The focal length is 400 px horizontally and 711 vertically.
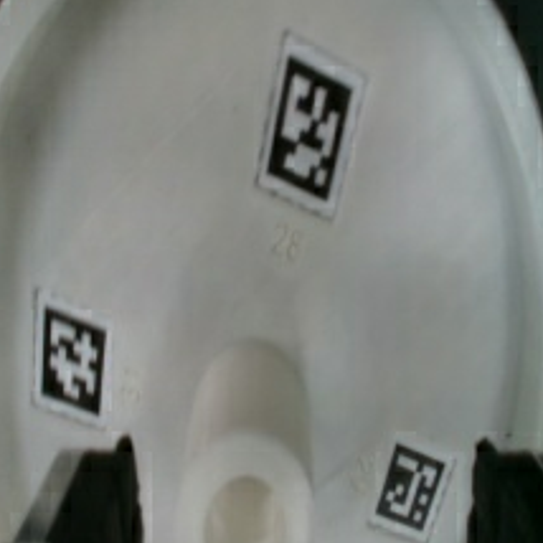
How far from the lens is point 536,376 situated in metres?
0.137

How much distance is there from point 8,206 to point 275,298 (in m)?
0.082

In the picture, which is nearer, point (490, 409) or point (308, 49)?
point (308, 49)

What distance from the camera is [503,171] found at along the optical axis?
4.67 inches

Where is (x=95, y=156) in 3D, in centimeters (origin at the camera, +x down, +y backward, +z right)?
(-1.9, -11.8, -5.1)

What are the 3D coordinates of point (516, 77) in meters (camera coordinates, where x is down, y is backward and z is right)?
(-0.030, -0.108, 0.066)

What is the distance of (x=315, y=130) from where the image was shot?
0.117m

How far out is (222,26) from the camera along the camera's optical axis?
109mm

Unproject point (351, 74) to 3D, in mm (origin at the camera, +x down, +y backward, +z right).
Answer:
(-31, -113, 23)

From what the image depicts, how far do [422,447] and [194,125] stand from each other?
0.345ft

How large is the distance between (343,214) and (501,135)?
0.047 m

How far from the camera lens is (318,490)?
0.154m

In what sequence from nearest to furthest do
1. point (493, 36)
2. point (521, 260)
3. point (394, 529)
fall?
point (493, 36)
point (521, 260)
point (394, 529)

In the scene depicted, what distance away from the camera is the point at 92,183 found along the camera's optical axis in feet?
0.394

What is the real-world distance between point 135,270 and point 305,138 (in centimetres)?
5.8

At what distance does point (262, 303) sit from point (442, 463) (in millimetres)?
79

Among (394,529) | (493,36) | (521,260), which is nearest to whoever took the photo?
(493,36)

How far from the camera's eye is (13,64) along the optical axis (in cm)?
11.1

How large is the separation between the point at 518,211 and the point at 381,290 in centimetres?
4.2

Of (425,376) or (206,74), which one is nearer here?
(206,74)

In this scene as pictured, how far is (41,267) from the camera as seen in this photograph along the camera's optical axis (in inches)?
4.98

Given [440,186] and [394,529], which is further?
[394,529]

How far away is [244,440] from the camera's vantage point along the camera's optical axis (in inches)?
4.70
